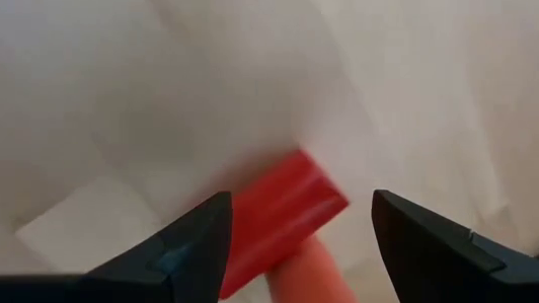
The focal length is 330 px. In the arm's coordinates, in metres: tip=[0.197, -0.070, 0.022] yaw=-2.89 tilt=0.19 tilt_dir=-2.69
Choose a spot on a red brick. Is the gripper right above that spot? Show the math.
Red brick: pixel (277, 217)
Spot straight below the gripper: (288, 184)
Offset right in the image: about -0.005 m
Offset up in the image: about -0.011 m
Image right, in the arm's axes = (cos(yaw), sin(yaw)) = (cos(-2.89), sin(-2.89)) = (-0.969, -0.249)
Image up, in the arm's axes = (-sin(yaw), cos(yaw)) = (0.249, -0.969)
Move = offset right * image right + offset up * image up = -0.005 * (-0.969, -0.249) + (-0.011) * (0.249, -0.969) = (0.002, 0.012) m
Goal = tip + move = (0.197, -0.070) + (0.002, 0.012) = (0.199, -0.058) m
Length of the move = sqrt(0.002^2 + 0.012^2) = 0.012 m
Lined up (within 0.02 m)? 0.012 < 0.02, so yes
